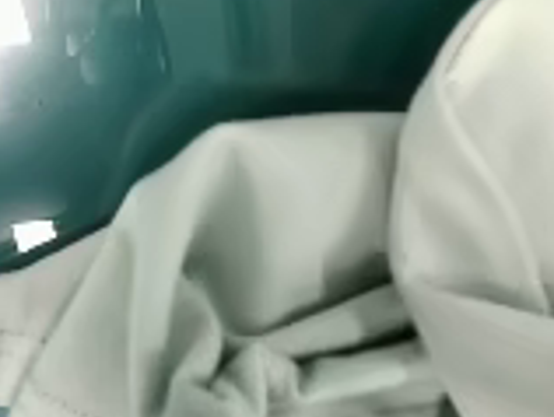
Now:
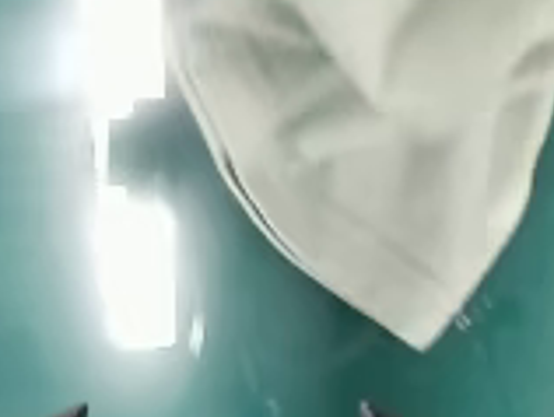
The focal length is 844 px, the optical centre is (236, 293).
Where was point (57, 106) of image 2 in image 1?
out of view
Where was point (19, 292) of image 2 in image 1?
out of view
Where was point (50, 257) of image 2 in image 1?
out of view
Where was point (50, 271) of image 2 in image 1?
out of view
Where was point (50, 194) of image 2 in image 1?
out of view
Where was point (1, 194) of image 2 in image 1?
out of view
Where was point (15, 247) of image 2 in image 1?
out of view
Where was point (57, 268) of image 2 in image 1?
out of view
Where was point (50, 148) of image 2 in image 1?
out of view
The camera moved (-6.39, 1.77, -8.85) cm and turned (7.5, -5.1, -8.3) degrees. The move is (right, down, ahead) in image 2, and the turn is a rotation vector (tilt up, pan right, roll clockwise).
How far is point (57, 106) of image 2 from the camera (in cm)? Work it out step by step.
In image 1: out of view, so can't triangulate
Depth by eye ≈ 25.8 cm
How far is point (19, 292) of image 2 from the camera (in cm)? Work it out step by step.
In image 1: out of view, so can't triangulate
Depth by eye ≈ 26.8 cm
